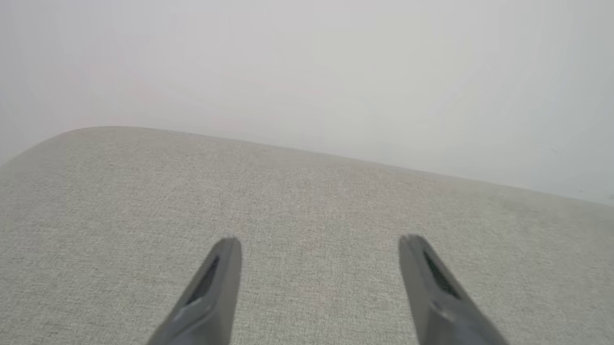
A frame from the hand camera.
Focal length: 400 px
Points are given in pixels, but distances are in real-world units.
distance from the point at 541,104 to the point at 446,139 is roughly 17.0 centimetres
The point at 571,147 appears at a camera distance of 70.1 centimetres.
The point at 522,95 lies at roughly 66.3 centimetres from the camera.
